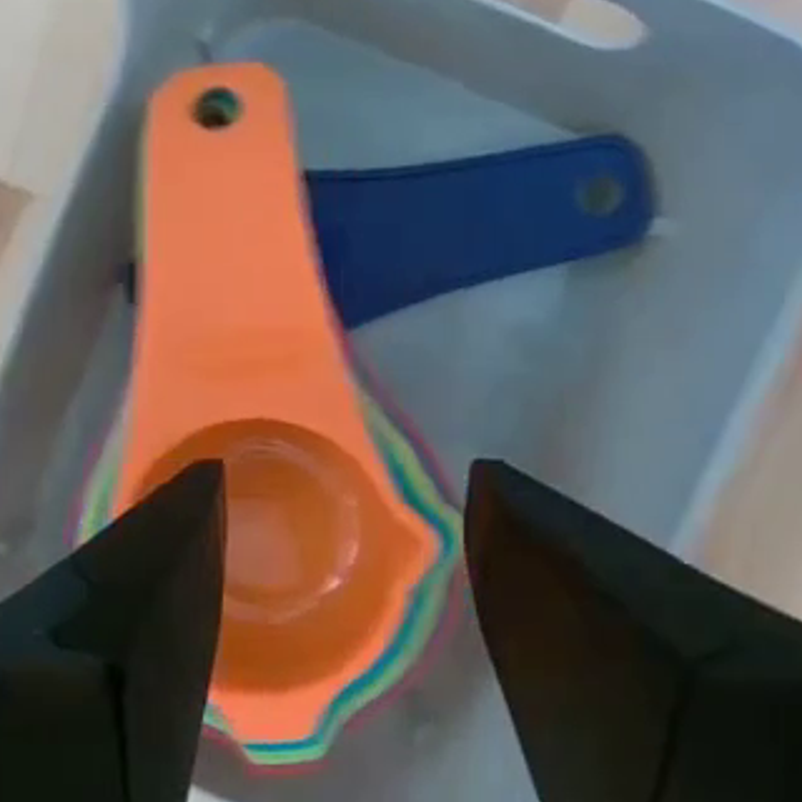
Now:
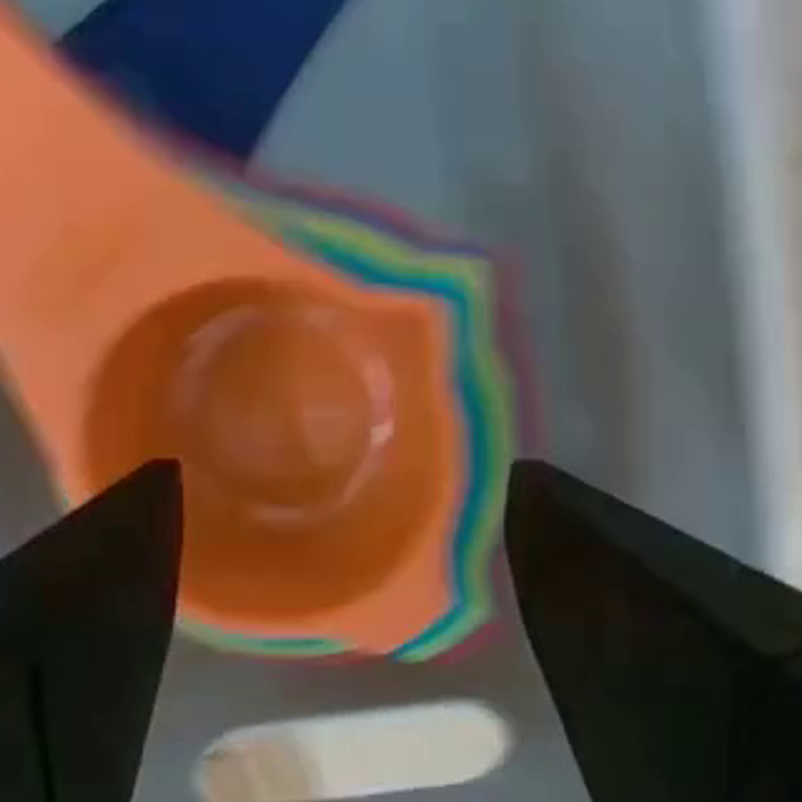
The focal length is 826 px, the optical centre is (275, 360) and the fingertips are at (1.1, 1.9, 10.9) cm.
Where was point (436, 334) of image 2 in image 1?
[423, 556]
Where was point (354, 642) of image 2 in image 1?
[231, 726]
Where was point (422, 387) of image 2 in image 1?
[389, 579]
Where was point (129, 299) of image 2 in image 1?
[246, 404]
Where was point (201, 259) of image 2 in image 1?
[313, 411]
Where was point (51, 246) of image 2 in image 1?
[220, 334]
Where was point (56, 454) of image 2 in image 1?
[122, 473]
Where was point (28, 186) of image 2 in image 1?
[234, 287]
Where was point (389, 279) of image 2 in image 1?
[416, 504]
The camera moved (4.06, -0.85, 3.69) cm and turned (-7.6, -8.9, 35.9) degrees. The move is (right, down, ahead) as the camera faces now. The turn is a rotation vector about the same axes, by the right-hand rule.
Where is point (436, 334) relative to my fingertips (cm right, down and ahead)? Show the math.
Same point in image 1: (423, 556)
Lens distortion: small
With the camera's turn undone = (423, 556) rotated by (7.6, 8.9, -35.9) degrees = (607, 290)
Disparity in x = 607 − 436 = 171 px
Pixels from centre = 607 − 275 = 332 px
Depth = (focal length × move right − pixels from centre × move ahead) / disparity = (826 × 4.06 − 332 × 3.69) / 171 = (3353.56 − 1225.08) / 171 = 2128.48 / 171 = 12.4 cm
Right of the camera = (x − centre x) × depth / focal length = (436 − 275) × 12.4 / 826 = 2.4 cm
Down from the camera = (y − centre y) × depth / focal length = (334 − 360) × 12.4 / 826 = -0.4 cm
From the fingertips = (right, down, depth) − fingertips = (2.4, -0.4, 12.4) − (1.1, 1.9, 10.9) = (1.3, -2.3, 1.5) cm
Between the fingers? no
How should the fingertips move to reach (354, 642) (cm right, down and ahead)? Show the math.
Same point in image 1: (231, 726)
Lens distortion: small
With the camera's turn undone = (231, 726) rotated by (7.6, 8.9, -35.9) degrees = (537, 534)
Disparity in x = 537 − 354 = 183 px
Pixels from centre = 537 − 275 = 262 px
Depth = (focal length × move right − pixels from centre × move ahead) / disparity = (826 × 4.06 − 262 × 3.69) / 183 = (3353.56 − 966.78) / 183 = 2386.78 / 183 = 13.0 cm
Right of the camera = (x − centre x) × depth / focal length = (354 − 275) × 13.0 / 826 = 1.2 cm
Down from the camera = (y − centre y) × depth / focal length = (642 − 360) × 13.0 / 826 = 4.4 cm
From the fingertips = (right, down, depth) − fingertips = (1.2, 4.4, 13.0) − (1.1, 1.9, 10.9) = (0.1, 2.5, 2.1) cm
Between the fingers? no
